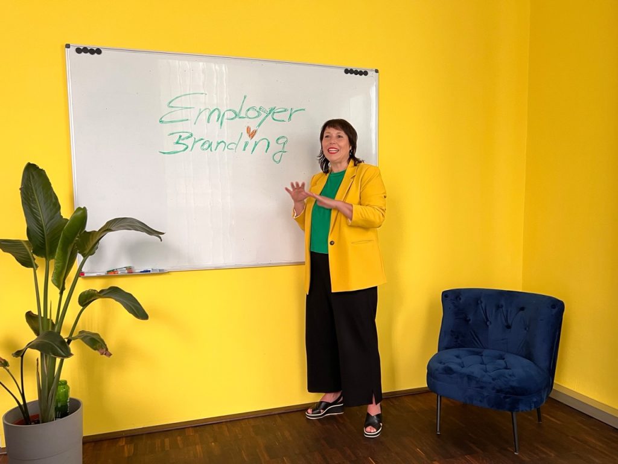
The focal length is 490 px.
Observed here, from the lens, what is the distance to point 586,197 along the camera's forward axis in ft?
8.78

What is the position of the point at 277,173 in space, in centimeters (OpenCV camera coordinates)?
(-17, -31, 264)

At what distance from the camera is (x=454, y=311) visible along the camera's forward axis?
8.77 ft

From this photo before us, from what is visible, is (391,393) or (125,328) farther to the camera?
(391,393)

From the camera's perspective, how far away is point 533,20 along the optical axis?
9.83 ft

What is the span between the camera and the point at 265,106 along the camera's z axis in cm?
259

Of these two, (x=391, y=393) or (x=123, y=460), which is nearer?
(x=123, y=460)

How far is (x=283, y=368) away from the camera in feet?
8.94

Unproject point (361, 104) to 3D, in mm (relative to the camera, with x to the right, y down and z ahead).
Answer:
(296, -713, 2771)

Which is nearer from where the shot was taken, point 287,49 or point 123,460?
point 123,460

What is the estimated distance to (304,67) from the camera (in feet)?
8.67

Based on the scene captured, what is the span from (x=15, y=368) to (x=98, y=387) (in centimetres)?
38

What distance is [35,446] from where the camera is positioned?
1.88 m

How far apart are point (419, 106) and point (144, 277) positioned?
1.80 metres

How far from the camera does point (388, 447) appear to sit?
7.61 ft

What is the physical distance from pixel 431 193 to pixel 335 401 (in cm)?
132

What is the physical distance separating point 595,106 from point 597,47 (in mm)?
305

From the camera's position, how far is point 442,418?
2.62 meters

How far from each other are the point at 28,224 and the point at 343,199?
1342mm

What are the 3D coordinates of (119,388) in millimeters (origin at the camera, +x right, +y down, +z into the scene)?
(-940, 778, 2453)

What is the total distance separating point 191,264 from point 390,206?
117cm
